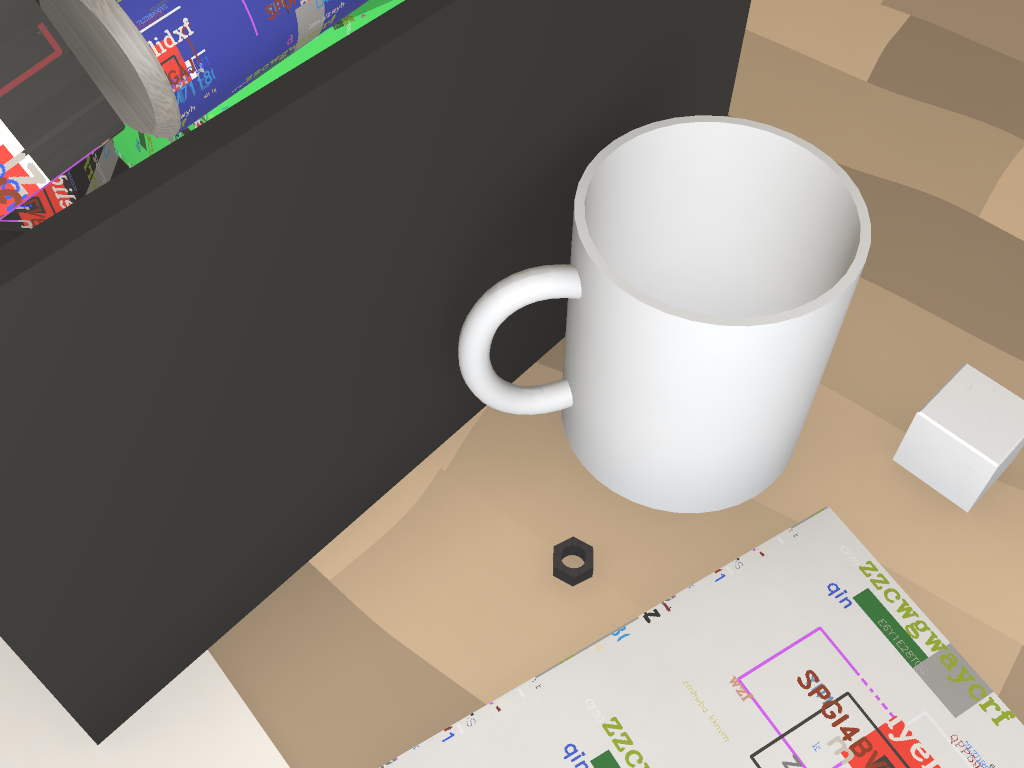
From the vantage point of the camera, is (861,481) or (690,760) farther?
(861,481)

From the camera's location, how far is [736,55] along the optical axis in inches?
15.46

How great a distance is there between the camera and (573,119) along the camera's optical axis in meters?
0.331

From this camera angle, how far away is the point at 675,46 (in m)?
0.354

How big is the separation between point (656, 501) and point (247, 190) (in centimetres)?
18.7

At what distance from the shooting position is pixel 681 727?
31.8cm

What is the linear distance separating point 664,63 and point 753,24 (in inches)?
8.15

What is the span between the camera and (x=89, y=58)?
29.7 centimetres

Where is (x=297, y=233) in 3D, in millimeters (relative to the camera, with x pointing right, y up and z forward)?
(-51, 36, 262)

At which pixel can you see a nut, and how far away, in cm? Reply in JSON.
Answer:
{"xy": [575, 550], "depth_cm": 36.3}

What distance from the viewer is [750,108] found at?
0.500 meters

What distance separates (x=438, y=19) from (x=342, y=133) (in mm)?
35

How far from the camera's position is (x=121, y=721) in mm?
327

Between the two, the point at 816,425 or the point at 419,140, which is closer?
the point at 419,140

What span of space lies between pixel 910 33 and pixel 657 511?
300 mm

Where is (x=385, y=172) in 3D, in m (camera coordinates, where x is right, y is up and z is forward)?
(-0.031, 0.053, 0.275)

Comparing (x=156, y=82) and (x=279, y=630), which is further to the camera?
(x=279, y=630)

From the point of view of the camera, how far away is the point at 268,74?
0.342m
